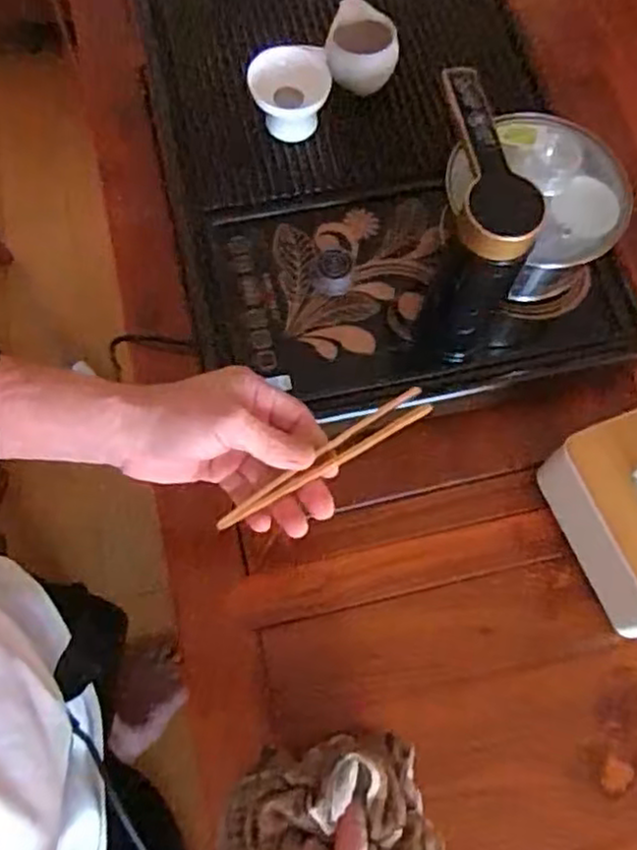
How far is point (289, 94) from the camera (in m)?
0.722
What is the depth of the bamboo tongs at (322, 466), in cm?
48.8
